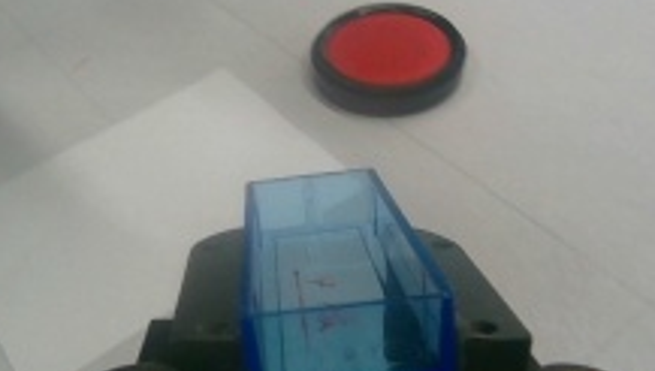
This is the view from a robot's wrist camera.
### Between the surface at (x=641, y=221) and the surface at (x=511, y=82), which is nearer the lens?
Depth-wise, of the surface at (x=511, y=82) and the surface at (x=641, y=221), the nearer is the surface at (x=641, y=221).

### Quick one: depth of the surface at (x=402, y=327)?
Looking through the camera, the surface at (x=402, y=327) is about 76 millimetres away.

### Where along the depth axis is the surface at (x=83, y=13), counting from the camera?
The distance between the lens and the surface at (x=83, y=13) is 362 millimetres.

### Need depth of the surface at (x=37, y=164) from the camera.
The surface at (x=37, y=164) has a depth from the camera of 282 millimetres.

